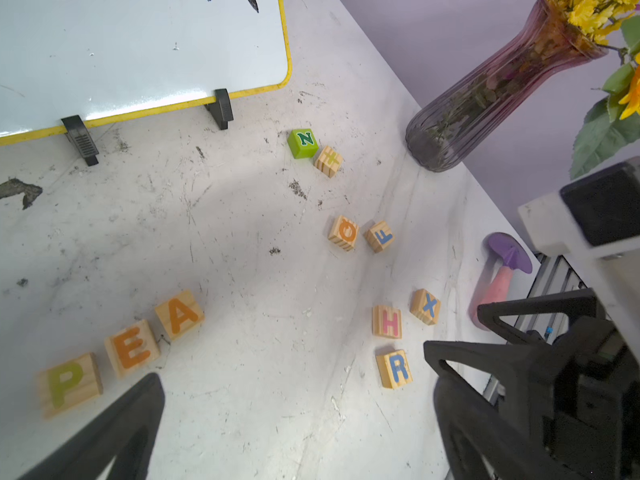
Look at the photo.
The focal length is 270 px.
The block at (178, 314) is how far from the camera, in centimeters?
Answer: approx. 21.6 cm
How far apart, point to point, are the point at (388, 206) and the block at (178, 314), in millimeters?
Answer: approx. 297 mm
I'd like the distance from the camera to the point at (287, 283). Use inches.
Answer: approx. 11.2 in
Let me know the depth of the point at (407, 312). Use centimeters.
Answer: approx. 34.4 cm
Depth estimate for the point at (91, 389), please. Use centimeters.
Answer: approx. 17.7 cm
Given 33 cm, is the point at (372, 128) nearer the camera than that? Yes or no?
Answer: no
